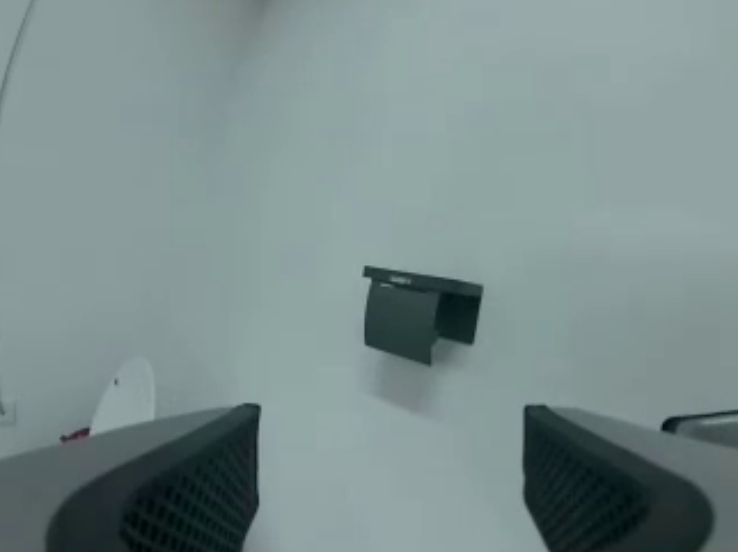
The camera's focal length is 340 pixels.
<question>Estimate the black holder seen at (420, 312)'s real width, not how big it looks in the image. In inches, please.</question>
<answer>5.1in</answer>
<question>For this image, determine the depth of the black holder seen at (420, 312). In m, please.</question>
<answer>0.501m</answer>
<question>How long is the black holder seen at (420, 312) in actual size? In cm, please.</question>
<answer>18.2cm</answer>
